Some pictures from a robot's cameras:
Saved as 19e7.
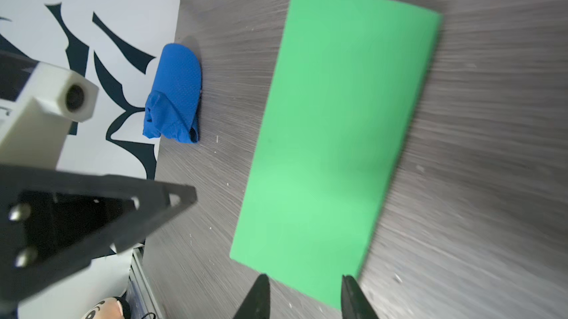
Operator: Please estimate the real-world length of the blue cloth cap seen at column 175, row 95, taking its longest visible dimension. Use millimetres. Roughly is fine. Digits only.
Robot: 152
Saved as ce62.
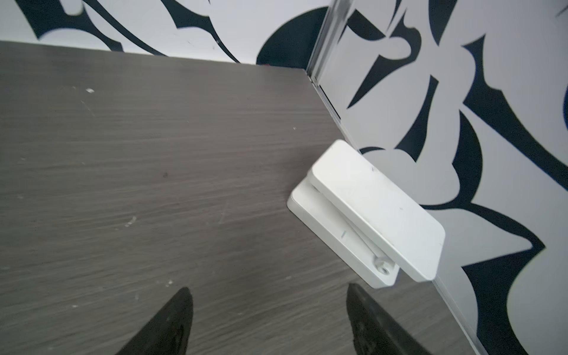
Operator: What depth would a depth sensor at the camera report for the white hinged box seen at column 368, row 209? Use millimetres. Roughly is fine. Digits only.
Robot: 190
